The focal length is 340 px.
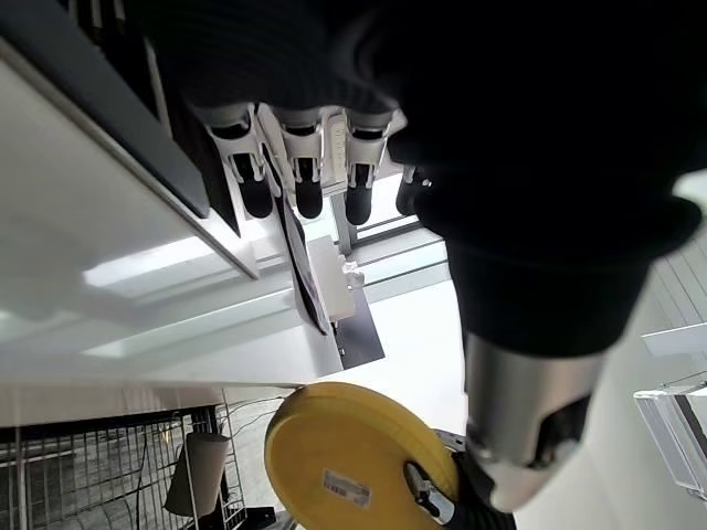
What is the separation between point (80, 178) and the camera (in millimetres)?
95

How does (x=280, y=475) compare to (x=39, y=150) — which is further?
(x=280, y=475)

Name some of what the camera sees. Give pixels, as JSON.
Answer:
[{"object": "plate", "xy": [359, 463]}]

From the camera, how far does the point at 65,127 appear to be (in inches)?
3.72

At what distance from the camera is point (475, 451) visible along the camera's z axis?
0.264 feet

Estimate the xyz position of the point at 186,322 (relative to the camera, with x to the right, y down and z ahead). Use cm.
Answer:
(-6.7, 1.6, 13.5)

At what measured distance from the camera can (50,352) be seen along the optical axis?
0.074 metres

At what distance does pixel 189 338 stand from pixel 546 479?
0.127 m

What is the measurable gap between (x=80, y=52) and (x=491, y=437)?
15.0cm

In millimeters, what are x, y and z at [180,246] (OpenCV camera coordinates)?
(-74, -15, 145)

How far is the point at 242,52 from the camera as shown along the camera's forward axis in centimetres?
6.3

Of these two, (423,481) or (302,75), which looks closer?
(302,75)

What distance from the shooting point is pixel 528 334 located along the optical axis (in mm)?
58

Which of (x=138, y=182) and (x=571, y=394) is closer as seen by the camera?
(x=571, y=394)

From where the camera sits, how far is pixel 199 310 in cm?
14.9

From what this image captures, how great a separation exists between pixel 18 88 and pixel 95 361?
2.70 inches

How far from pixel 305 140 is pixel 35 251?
98mm

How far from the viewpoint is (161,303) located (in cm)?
12.1
